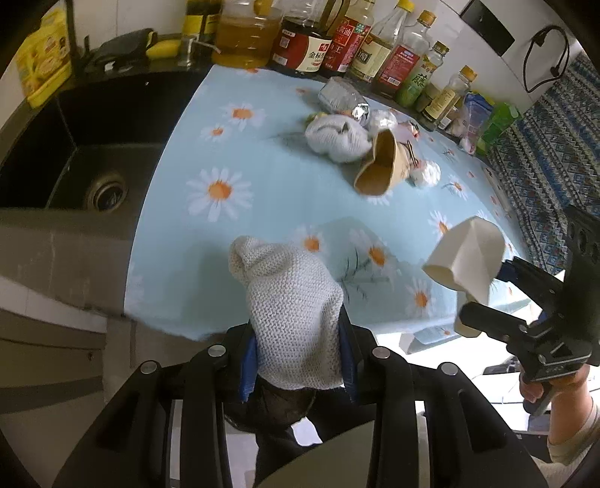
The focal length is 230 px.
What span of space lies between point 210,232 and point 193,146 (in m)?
0.111

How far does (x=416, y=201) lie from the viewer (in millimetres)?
299

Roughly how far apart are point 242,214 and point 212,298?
0.082 meters

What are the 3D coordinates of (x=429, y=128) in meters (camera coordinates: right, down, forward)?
(0.297, -0.285, 0.423)

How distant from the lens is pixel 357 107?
10.47 inches

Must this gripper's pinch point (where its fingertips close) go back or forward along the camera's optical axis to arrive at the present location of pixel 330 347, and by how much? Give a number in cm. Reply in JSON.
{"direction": "back", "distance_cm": 3.3}

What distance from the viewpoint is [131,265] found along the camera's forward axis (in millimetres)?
157

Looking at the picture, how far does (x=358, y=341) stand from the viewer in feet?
0.284

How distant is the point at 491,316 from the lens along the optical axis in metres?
0.108

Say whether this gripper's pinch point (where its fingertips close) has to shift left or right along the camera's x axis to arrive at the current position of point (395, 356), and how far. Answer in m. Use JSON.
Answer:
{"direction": "right", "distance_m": 0.035}

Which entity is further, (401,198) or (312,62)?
(312,62)

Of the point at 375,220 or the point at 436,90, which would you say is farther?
the point at 436,90

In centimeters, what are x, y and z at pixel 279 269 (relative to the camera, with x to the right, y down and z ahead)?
(-1.1, 0.9, 11.4)

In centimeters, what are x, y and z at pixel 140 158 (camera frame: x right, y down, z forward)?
(-35.5, -20.3, 39.1)

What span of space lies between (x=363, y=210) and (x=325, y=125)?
10.4 centimetres

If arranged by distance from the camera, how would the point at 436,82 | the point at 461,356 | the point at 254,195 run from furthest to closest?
the point at 461,356 → the point at 436,82 → the point at 254,195

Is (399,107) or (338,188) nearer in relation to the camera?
(338,188)

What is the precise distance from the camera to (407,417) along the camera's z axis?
47 millimetres

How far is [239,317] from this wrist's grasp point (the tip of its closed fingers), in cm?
6.8

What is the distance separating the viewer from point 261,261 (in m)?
0.116

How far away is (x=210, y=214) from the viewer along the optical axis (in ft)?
0.651

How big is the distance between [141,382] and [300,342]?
0.066 meters

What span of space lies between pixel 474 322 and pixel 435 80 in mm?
546

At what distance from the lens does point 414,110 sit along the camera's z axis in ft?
1.498

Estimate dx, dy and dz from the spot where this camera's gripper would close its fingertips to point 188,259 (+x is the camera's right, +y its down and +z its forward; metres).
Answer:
(-0.094, -0.028, 0.047)

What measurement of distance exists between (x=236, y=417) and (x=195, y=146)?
0.520 meters

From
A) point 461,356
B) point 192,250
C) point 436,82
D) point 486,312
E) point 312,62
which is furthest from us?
point 461,356
